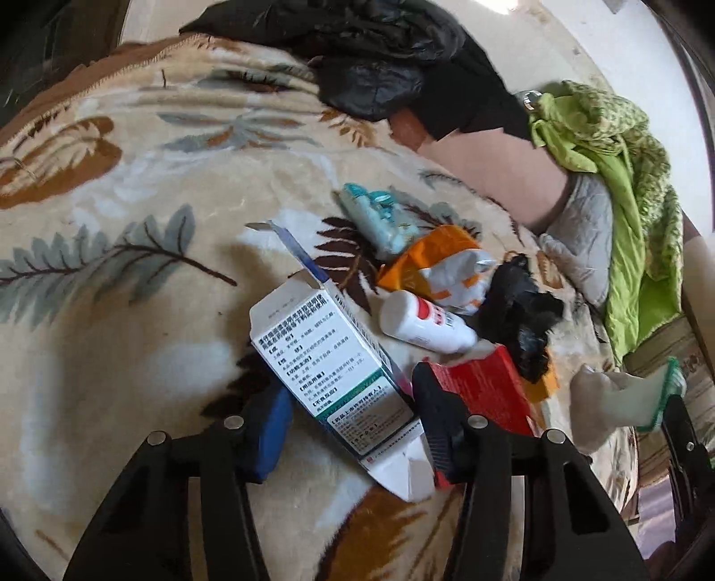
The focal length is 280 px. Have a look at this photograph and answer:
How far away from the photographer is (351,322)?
0.097 m

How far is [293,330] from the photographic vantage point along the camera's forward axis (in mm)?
93

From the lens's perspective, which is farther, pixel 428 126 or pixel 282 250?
pixel 428 126

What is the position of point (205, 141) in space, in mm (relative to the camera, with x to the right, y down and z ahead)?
(-135, -140, 190)

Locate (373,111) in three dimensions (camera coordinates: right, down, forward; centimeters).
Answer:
(2.8, -29.3, 36.0)

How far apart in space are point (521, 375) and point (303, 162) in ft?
0.774

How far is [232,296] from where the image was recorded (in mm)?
135

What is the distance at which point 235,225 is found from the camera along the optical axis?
0.476 ft

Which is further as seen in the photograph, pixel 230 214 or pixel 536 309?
pixel 536 309

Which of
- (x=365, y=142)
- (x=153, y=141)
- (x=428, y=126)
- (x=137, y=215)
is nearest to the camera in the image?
(x=137, y=215)

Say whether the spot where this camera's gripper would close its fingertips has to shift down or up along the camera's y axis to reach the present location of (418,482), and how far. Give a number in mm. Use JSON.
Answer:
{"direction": "down", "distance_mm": 71}

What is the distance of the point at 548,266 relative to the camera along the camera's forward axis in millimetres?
474

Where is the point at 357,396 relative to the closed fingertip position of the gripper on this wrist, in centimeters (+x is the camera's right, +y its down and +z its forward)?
(0.1, 0.3, -3.1)

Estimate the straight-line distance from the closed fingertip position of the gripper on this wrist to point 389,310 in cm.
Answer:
5.2

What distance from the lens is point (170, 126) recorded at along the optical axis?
175 millimetres

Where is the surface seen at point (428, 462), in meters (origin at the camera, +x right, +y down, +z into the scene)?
(0.043, 0.098, 0.138)

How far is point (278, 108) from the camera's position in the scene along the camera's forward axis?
0.272 m

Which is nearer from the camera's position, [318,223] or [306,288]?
[306,288]

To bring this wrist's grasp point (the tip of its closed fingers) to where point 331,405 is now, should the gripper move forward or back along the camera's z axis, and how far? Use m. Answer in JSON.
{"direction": "back", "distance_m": 0.032}

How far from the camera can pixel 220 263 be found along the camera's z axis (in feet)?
0.444

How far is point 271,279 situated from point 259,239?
2.6 centimetres

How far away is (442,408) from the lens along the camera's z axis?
0.274 ft

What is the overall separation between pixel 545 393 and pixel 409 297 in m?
0.174

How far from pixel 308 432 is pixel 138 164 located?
0.221m

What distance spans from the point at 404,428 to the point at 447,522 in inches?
3.52

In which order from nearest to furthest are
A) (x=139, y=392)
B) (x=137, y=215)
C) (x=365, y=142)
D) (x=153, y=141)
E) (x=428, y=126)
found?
(x=139, y=392), (x=137, y=215), (x=153, y=141), (x=365, y=142), (x=428, y=126)

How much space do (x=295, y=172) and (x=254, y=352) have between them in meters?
0.133
